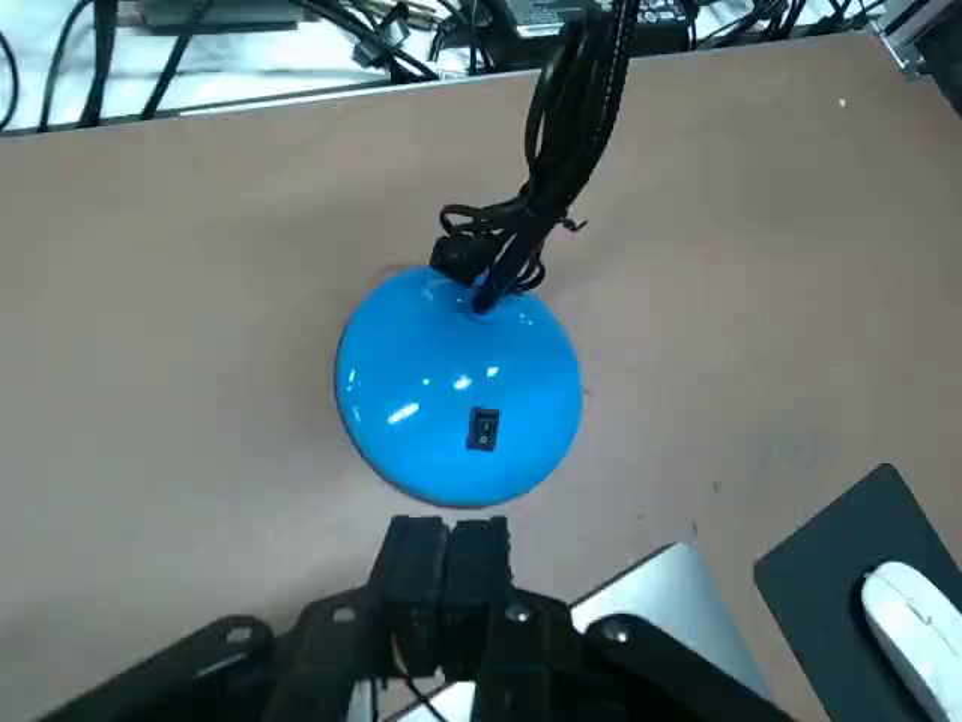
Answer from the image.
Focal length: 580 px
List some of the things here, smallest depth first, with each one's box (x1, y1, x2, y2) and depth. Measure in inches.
- blue lamp base: [335, 268, 582, 507], 12.1 in
- white computer mouse: [861, 561, 962, 722], 13.6 in
- dark gray mouse pad: [755, 465, 962, 722], 14.1 in

